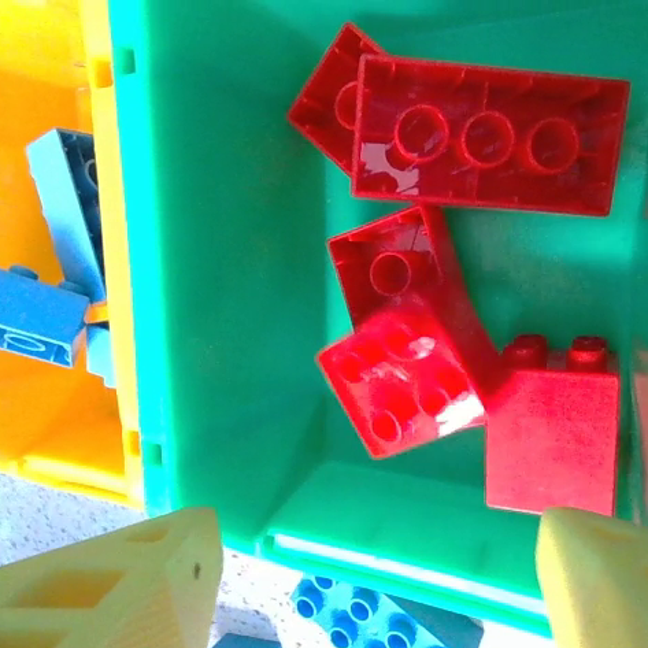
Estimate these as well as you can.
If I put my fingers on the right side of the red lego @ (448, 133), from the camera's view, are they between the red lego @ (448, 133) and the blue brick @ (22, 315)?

no

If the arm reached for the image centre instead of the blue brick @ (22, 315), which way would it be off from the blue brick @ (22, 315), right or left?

right

